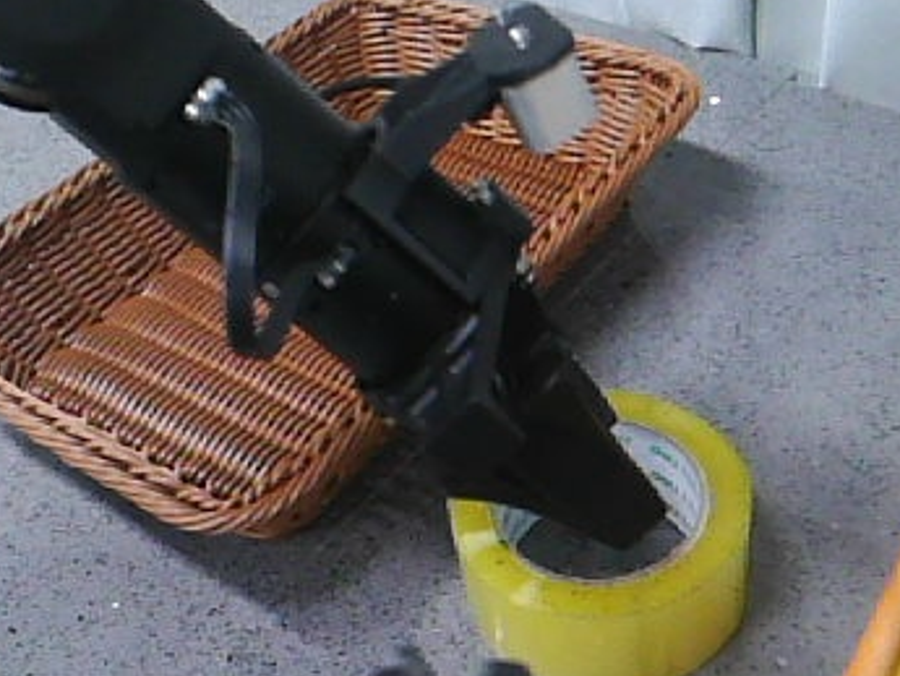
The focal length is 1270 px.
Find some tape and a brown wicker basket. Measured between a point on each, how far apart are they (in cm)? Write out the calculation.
Tape: at (601, 625), depth ~ 44.1 cm
Brown wicker basket: at (74, 317), depth ~ 63.3 cm
Difference in the image plane ~ 26.5 cm
Depth difference = 63.3 - 44.1 = 19.2 cm
Distance = sqrt(difference in the image plane**2 + depth difference**2) = sqrt(26.5**2 + 19.2**2) = 32.7 cm
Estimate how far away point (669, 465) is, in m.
0.49
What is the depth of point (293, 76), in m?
0.36
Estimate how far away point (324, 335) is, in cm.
38.3
